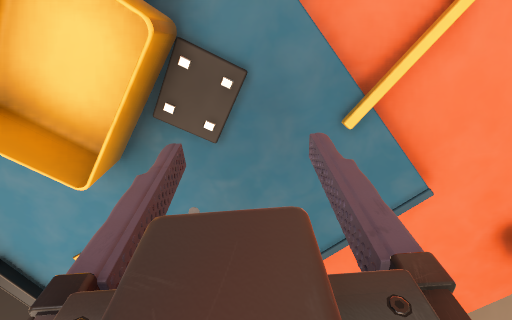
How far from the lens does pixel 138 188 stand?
0.119 meters

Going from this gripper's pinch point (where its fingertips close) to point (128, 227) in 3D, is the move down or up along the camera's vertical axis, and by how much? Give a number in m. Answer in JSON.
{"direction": "down", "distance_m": 0.032}

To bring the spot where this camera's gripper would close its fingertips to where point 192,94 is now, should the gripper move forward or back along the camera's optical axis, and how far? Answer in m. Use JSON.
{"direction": "forward", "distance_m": 0.047}

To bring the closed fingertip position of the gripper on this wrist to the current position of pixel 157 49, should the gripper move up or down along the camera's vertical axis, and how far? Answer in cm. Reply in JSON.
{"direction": "up", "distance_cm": 6.7}

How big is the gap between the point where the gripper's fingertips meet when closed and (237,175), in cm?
9.1

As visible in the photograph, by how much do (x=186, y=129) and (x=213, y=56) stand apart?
0.217 ft

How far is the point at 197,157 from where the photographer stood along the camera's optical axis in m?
0.247

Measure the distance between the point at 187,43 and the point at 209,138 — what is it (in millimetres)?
78

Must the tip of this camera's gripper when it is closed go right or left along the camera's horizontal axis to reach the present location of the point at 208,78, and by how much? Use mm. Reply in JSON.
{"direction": "left", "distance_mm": 32}

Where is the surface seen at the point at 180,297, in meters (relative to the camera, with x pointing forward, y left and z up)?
(0.035, 0.010, -0.018)

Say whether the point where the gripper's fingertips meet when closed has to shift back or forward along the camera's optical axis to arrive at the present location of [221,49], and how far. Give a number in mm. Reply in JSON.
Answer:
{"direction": "forward", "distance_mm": 38}

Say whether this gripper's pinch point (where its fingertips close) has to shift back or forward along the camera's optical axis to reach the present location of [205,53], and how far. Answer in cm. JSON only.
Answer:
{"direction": "forward", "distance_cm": 3.4}

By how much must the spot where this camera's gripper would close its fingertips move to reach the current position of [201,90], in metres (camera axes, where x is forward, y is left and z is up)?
(0.046, 0.039, 0.051)

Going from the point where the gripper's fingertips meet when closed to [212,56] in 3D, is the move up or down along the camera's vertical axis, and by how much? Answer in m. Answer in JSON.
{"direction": "up", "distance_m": 0.074}

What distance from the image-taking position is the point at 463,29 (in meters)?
0.216

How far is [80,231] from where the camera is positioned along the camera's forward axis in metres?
0.286

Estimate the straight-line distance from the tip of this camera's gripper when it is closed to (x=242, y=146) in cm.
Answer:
7.5

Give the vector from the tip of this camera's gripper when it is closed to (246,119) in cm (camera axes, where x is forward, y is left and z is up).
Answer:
(6.3, 0.2, 3.0)

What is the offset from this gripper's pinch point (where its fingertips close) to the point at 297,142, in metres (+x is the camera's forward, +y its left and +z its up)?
(0.072, -0.045, 0.010)

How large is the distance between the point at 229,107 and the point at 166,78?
5.5 centimetres
